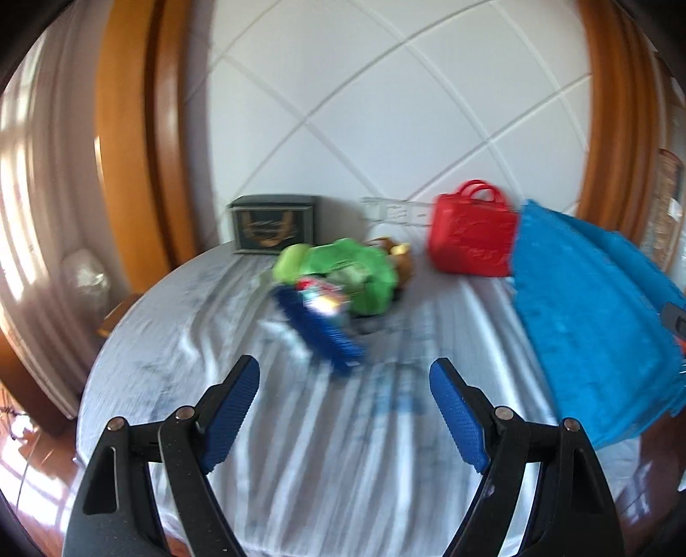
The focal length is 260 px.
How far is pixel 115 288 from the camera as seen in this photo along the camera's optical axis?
1053 mm

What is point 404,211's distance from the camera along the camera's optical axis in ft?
2.756

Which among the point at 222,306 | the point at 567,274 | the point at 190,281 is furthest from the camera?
the point at 190,281

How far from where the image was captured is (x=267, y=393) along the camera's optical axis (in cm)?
42.2

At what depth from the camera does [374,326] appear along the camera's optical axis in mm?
581

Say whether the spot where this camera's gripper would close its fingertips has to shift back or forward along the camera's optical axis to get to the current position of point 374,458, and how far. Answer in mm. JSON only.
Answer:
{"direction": "forward", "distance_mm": 199}

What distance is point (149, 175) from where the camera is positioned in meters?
0.664

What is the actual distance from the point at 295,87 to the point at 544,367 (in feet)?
3.356

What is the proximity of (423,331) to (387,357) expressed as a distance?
0.121 meters

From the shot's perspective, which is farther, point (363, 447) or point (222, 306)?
point (222, 306)

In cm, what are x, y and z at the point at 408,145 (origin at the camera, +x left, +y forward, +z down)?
(-21.0, 72.5, -45.5)

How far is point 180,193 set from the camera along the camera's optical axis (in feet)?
2.436

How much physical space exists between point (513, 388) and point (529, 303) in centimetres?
22.5

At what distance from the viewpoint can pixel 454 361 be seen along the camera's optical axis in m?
0.494

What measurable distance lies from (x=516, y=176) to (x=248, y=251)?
98.0 centimetres

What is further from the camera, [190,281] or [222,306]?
[190,281]

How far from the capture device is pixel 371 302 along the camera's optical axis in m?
0.604

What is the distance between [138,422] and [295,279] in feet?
1.598

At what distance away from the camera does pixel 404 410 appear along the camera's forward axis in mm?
403

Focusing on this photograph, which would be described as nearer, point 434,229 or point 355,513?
point 355,513

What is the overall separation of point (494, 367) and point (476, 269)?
1.221 ft

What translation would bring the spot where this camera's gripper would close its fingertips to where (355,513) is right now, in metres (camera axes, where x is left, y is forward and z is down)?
(-0.018, 0.126, 0.264)

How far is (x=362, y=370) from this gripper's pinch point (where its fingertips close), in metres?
0.367

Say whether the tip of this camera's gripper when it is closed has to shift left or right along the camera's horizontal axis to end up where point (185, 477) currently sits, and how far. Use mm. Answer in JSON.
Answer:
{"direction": "left", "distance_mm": 41}

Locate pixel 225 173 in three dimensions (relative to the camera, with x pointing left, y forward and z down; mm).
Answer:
(416, 807, -412)

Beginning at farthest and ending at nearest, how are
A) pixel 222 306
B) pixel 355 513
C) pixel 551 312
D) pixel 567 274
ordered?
pixel 222 306 → pixel 551 312 → pixel 567 274 → pixel 355 513

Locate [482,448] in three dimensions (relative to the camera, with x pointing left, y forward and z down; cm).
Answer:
(-4.3, 6.1, 4.9)
